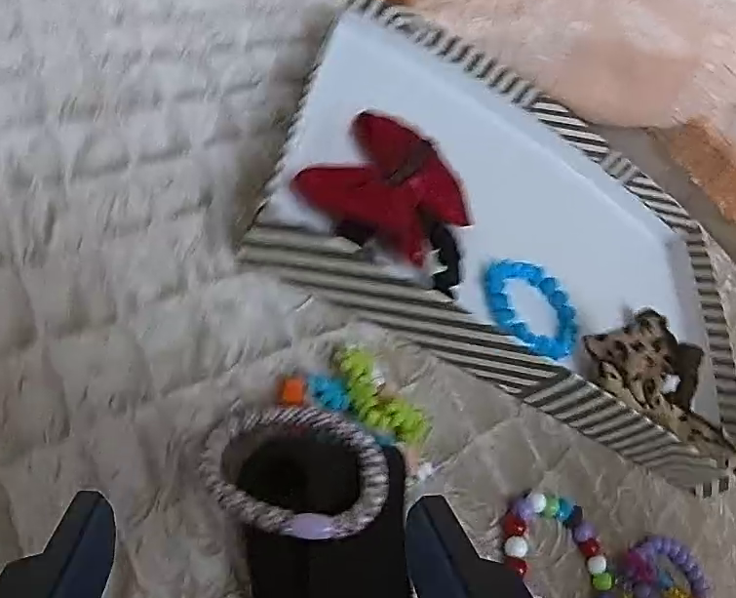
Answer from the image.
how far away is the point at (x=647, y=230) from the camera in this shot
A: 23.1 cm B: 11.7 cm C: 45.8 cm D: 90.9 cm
C
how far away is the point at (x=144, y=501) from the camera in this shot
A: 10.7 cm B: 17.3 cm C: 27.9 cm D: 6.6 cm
B
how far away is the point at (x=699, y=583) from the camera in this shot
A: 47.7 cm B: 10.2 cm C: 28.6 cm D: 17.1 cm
C
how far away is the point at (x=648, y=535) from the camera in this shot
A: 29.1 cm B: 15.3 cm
A
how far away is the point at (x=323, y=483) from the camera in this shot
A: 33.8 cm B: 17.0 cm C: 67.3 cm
B
